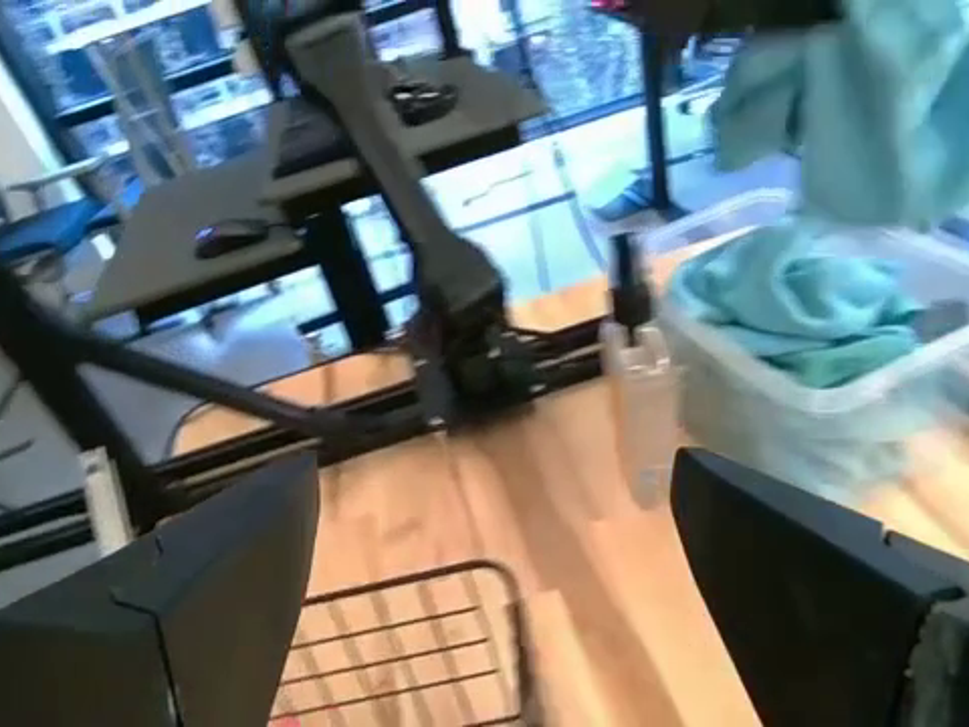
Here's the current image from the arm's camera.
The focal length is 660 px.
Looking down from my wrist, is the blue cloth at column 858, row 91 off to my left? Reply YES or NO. NO
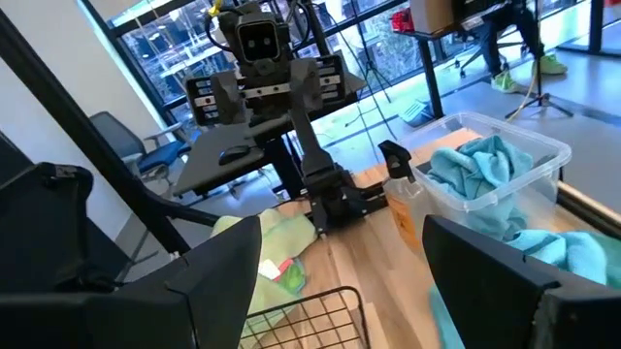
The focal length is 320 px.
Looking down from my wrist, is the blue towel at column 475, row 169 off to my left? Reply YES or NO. NO
